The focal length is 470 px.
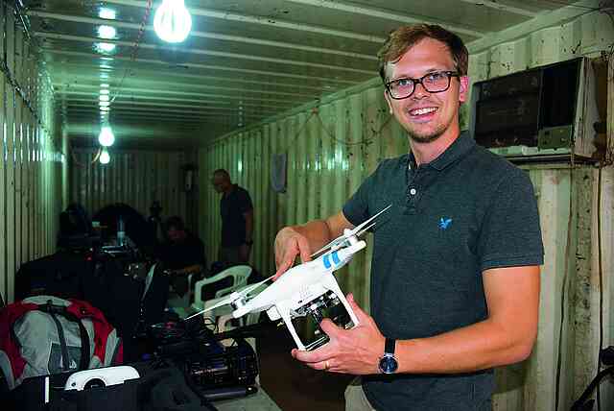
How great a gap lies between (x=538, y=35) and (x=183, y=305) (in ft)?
12.8

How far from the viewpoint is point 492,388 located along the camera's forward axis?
1.44 meters

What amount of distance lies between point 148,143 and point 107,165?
5.67 ft

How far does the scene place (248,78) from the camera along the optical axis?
4.89 m

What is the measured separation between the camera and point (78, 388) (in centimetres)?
164

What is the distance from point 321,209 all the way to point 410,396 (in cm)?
431

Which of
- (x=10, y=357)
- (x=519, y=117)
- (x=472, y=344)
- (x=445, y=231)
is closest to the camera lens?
(x=472, y=344)

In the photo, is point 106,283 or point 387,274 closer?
point 387,274

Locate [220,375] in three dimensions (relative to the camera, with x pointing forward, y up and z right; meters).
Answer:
(2.09, -0.76, -0.39)

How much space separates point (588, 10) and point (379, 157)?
2.21m

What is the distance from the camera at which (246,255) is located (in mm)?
6938

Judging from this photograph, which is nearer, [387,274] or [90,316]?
[387,274]

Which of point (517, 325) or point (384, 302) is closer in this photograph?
point (517, 325)

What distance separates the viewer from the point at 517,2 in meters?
2.78

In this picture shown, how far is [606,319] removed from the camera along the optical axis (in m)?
2.62

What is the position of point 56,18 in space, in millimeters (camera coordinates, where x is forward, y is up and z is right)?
(3178, 1258, -1692)

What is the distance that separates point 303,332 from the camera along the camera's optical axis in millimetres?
5961

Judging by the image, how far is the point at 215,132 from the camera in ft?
30.1

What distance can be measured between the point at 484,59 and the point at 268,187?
451 cm

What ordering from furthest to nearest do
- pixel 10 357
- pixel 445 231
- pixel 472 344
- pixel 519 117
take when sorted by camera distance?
pixel 519 117, pixel 10 357, pixel 445 231, pixel 472 344

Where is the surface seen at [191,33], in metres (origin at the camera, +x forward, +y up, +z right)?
(3.47, 1.27, -0.85)

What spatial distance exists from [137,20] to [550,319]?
3325 millimetres

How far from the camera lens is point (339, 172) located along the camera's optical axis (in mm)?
5309
